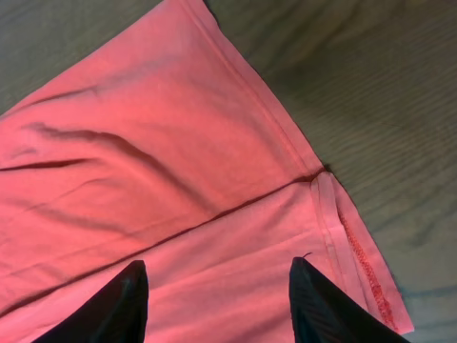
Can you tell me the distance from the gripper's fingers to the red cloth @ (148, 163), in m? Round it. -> 0.22 m
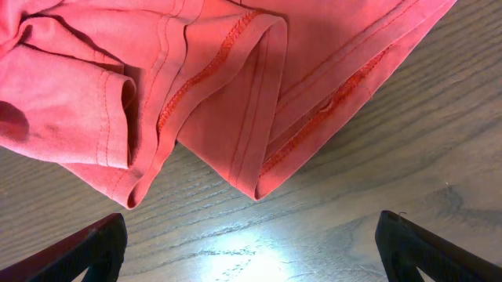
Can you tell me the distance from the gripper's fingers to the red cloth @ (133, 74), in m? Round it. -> 0.13 m
